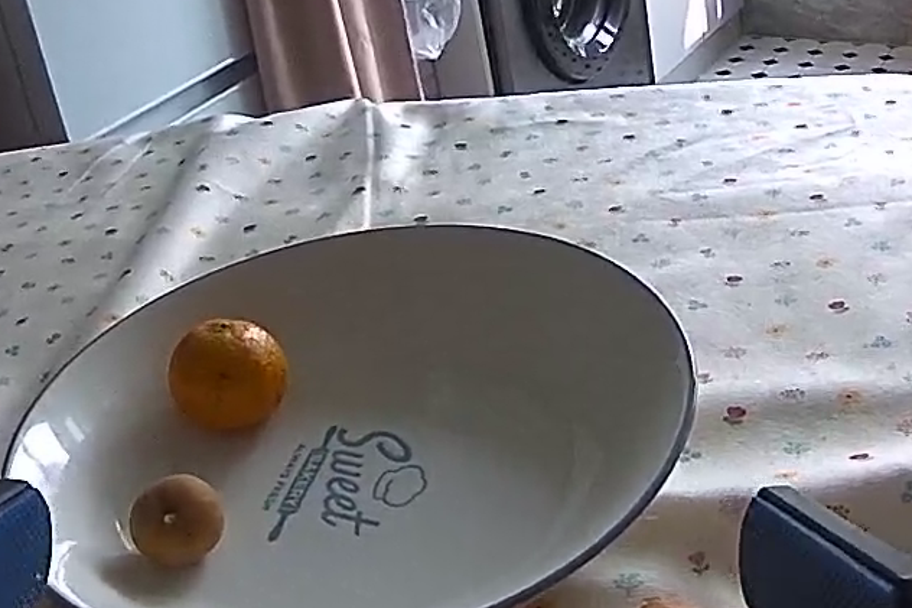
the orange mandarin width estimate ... 4.1 cm
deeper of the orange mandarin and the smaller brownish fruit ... The orange mandarin
